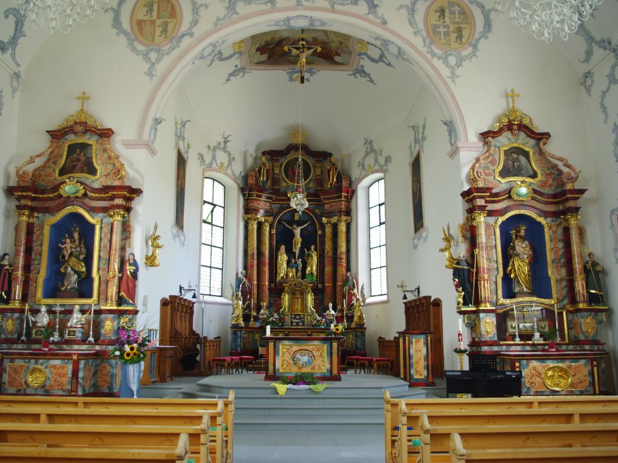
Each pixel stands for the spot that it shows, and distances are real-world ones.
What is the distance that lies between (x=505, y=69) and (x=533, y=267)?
195 inches

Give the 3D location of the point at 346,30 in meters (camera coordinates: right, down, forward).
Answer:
(0.95, -5.11, 14.24)

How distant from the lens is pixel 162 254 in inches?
589

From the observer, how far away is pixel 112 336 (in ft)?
39.6

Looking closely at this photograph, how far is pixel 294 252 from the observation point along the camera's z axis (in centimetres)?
2143

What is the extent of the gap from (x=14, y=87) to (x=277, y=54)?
26.1ft

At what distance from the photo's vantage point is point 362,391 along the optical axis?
1175cm

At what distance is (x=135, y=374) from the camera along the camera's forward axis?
11115 mm

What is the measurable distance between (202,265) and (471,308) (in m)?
10.3

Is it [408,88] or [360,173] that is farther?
[360,173]

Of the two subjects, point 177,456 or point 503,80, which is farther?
point 503,80

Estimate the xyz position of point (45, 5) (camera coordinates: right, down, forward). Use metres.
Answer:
(-4.42, -3.81, 9.30)

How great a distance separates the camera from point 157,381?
13627mm

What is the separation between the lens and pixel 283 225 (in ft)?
71.4

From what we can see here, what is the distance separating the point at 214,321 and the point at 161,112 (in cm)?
818

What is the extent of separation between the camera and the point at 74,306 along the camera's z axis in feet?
40.4

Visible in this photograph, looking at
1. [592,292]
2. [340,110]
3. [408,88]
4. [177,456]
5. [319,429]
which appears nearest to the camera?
[177,456]

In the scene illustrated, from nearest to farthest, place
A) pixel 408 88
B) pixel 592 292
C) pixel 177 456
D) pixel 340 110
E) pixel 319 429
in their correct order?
pixel 177 456, pixel 319 429, pixel 592 292, pixel 408 88, pixel 340 110

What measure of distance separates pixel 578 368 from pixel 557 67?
24.0 ft

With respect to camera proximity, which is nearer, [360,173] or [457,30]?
[457,30]

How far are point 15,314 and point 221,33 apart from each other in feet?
26.7

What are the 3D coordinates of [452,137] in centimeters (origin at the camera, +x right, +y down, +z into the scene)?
(356, -233, 1395)

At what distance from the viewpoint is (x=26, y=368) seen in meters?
11.4
